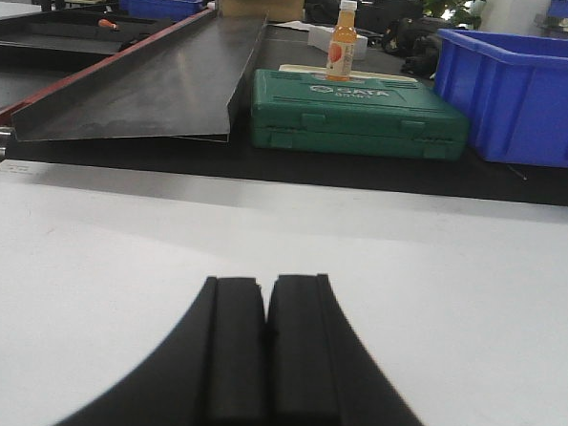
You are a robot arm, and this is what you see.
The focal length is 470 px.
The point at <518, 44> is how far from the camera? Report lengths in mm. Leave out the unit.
987

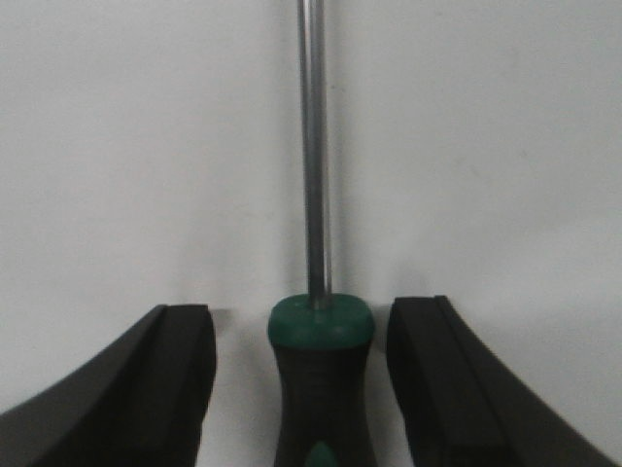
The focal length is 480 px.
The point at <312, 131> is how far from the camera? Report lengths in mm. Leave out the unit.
118

